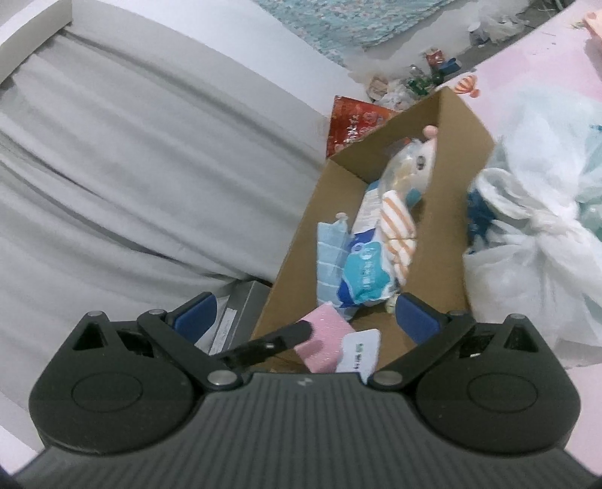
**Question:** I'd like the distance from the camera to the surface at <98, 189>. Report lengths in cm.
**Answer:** 106.8 centimetres

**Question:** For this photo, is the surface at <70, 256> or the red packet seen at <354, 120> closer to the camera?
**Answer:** the surface at <70, 256>

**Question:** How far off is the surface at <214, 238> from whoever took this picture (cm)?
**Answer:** 138.5 centimetres

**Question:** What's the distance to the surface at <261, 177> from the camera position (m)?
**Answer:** 1.486 metres

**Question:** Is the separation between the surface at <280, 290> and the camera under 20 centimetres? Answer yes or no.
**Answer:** no

